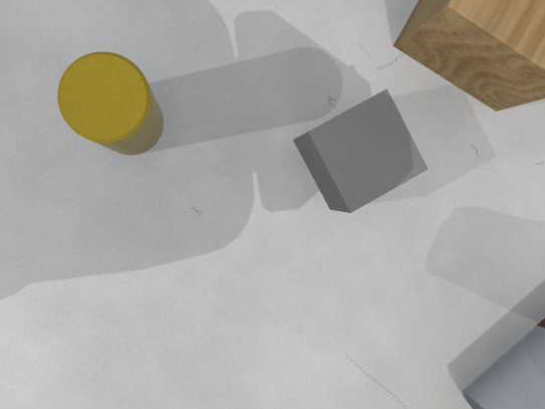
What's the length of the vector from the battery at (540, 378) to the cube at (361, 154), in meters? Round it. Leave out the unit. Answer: 0.09
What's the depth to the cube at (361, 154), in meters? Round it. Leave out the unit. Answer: 0.16
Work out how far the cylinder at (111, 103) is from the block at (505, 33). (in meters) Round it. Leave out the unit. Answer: 0.10
